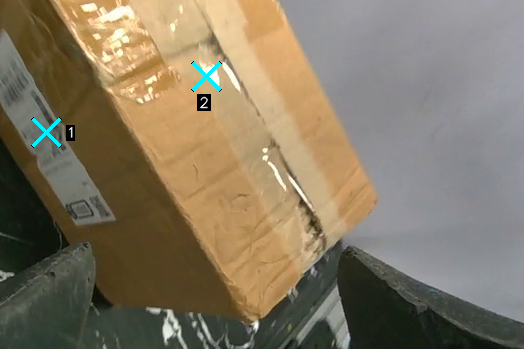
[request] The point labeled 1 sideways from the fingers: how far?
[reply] left: 108 mm
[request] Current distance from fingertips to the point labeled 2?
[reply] 111 mm
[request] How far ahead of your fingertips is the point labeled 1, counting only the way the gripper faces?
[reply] 130 mm
